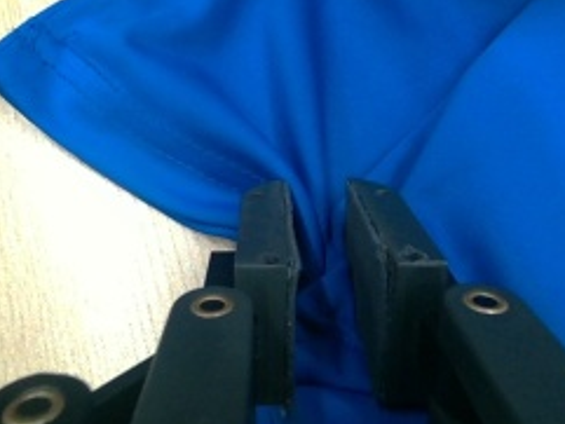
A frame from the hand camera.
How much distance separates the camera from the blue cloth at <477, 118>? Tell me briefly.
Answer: The range from the camera to the blue cloth at <477, 118> is 11.4 cm.
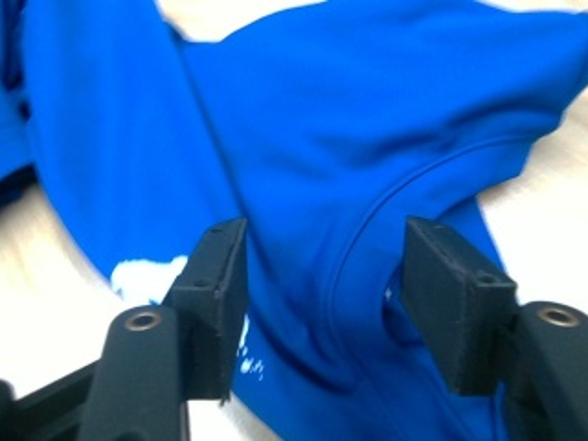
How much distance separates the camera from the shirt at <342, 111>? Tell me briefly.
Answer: The range from the camera to the shirt at <342, 111> is 14.0 cm.
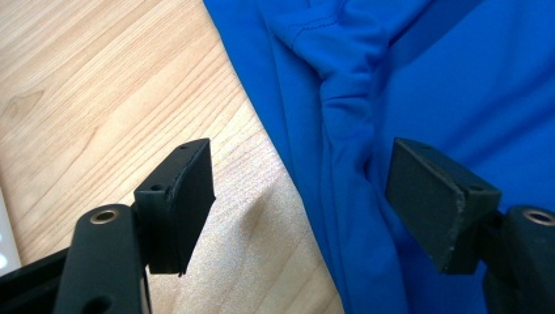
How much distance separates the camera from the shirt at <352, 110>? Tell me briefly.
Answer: The range from the camera to the shirt at <352, 110> is 10.6 cm.
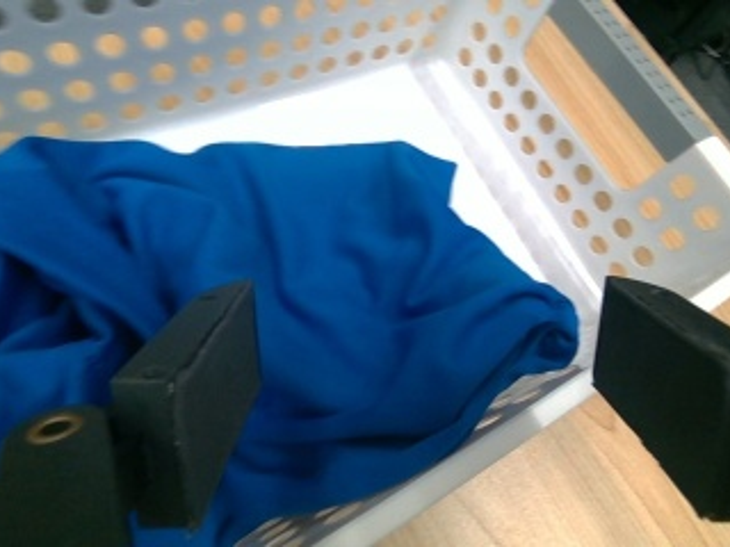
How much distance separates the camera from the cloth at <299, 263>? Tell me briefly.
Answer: The range from the camera to the cloth at <299, 263> is 15.7 cm.
